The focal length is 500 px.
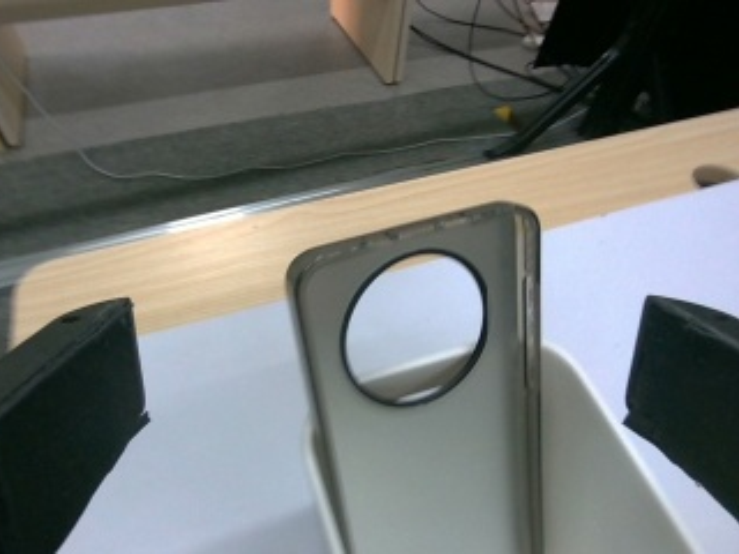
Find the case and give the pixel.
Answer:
[433, 439]

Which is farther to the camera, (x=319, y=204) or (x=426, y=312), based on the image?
(x=319, y=204)

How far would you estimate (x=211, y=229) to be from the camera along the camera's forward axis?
0.366 m

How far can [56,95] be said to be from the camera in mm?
1594

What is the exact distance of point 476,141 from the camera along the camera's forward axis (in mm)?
1560

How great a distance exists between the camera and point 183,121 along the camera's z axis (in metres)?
1.541

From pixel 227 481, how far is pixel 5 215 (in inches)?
54.06

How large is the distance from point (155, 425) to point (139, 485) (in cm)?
2.9

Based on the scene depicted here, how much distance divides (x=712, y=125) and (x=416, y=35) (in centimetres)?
168.4

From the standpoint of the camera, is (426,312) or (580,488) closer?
(580,488)

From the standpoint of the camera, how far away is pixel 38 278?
1.075ft

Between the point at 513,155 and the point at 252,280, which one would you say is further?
the point at 513,155

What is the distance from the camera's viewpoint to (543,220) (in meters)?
0.395

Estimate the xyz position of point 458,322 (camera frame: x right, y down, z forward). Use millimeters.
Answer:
(52, 27, 300)

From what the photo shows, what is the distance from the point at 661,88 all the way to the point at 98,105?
1651 mm

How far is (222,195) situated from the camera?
4.417 feet

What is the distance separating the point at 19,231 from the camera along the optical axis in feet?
4.003

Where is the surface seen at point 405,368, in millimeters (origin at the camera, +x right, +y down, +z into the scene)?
(12, 31, 168)
